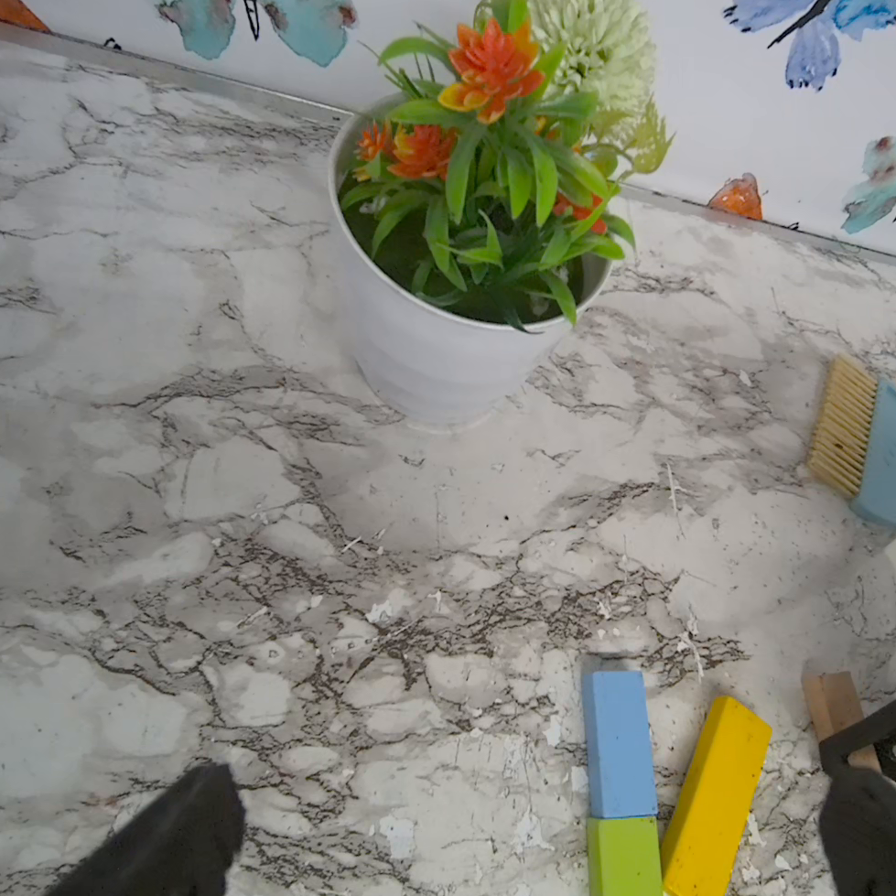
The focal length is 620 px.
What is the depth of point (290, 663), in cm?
27.7
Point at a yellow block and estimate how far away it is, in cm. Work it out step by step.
Position in the image: (704, 834)
Opposite edges: (679, 799), (746, 817)
Span in the image = √((746 - 679)² + (817 - 799)²) = 69 px
Real span ≈ 3.5 cm
Distance from the camera = focal length × real span / span in the image = 620 × 3.5 / 69 = 31.4 cm
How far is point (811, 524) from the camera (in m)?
0.41
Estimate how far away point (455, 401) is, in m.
0.31
